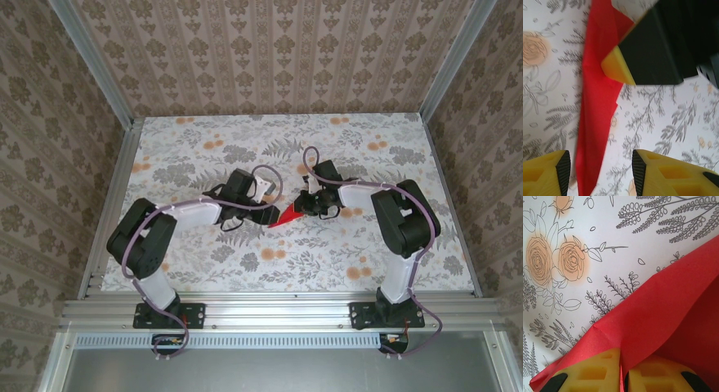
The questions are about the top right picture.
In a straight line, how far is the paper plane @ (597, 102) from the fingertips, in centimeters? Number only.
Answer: 5.7
